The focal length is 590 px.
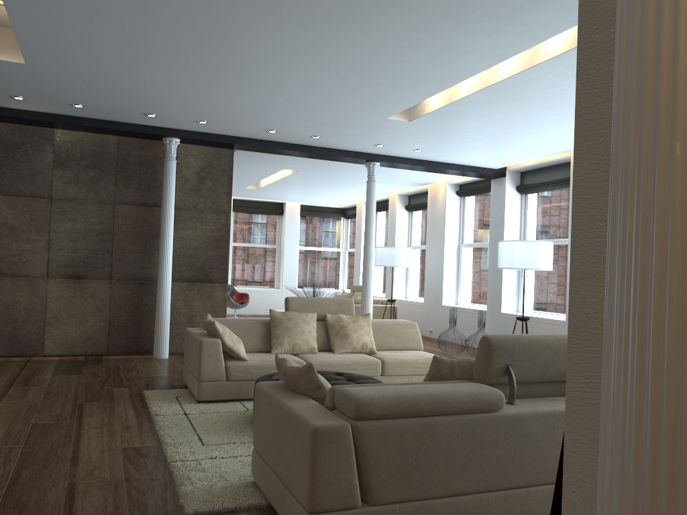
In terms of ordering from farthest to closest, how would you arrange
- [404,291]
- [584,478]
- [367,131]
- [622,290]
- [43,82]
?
[404,291] > [367,131] > [43,82] > [584,478] > [622,290]

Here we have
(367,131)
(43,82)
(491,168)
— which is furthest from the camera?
(491,168)

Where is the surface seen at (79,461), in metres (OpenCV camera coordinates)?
(-1.63, 1.26, 3.68)

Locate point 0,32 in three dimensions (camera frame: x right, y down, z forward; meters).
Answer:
(-3.06, -2.01, 5.31)

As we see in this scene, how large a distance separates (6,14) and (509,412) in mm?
5091

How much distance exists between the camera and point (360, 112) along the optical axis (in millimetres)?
6576

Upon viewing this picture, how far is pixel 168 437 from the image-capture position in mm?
4196

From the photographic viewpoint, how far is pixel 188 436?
423 cm

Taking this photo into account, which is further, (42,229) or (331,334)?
(42,229)

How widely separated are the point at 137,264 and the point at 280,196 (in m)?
6.82

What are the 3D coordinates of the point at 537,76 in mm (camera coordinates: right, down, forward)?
(1679, -1569, 5143)

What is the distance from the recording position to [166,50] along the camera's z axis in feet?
16.1

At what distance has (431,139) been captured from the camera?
7.71 metres

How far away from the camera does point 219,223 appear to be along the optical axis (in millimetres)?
8363

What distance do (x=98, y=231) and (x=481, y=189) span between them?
645cm

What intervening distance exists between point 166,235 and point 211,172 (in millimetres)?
1145

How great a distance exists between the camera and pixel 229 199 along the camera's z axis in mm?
8417

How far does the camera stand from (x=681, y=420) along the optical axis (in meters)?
0.85

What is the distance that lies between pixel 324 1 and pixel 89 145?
499cm

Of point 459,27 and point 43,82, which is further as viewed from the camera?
point 43,82

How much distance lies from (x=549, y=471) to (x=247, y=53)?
3.81 meters

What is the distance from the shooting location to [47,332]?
753cm

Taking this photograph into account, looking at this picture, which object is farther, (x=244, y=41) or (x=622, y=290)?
(x=244, y=41)
